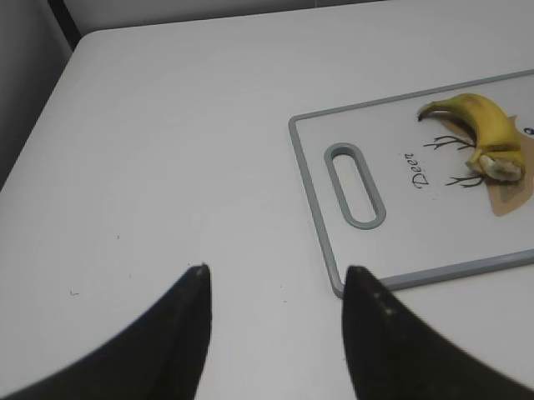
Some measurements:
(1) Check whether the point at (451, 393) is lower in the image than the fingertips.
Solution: yes
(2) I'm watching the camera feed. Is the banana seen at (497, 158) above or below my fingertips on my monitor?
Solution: above
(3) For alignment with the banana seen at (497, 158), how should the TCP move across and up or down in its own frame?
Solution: 21.1cm to the right, 3.7cm down
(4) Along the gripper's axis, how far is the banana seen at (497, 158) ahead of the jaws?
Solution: about 27.5cm
